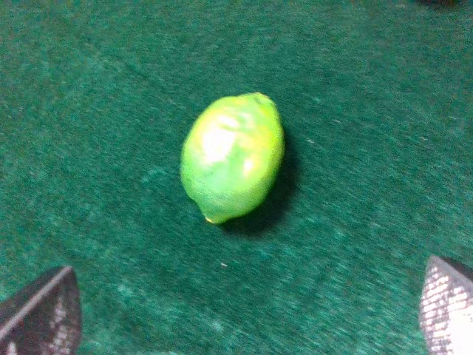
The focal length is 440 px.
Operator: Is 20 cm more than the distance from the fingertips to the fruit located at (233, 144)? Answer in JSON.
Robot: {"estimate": true}
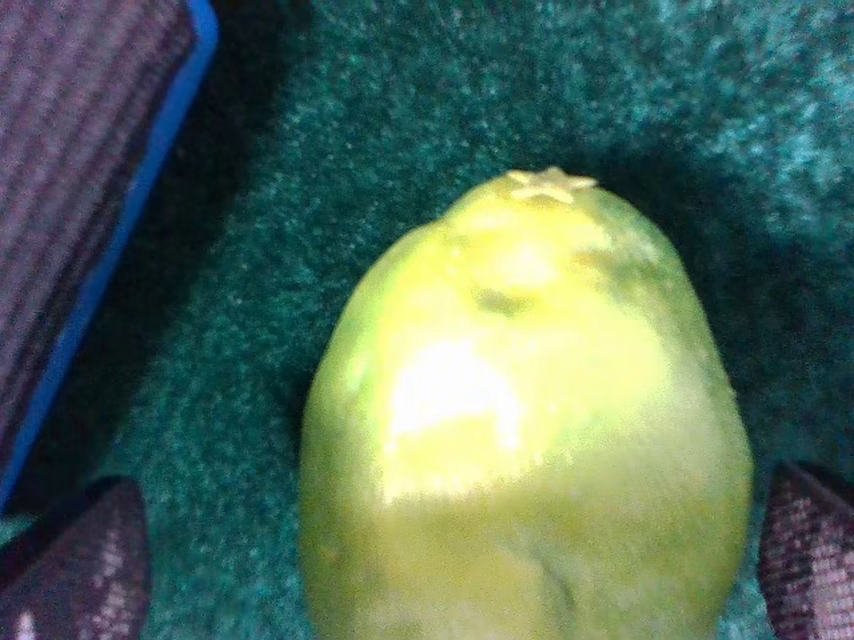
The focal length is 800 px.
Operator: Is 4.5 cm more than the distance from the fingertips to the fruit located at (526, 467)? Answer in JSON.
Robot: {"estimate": true}
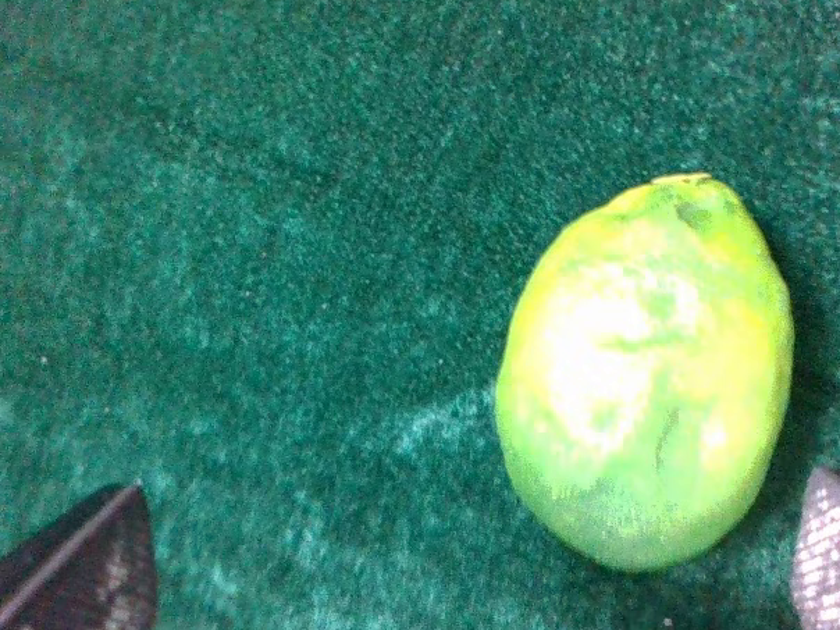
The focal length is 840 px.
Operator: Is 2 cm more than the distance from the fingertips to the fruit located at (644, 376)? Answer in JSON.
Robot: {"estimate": false}
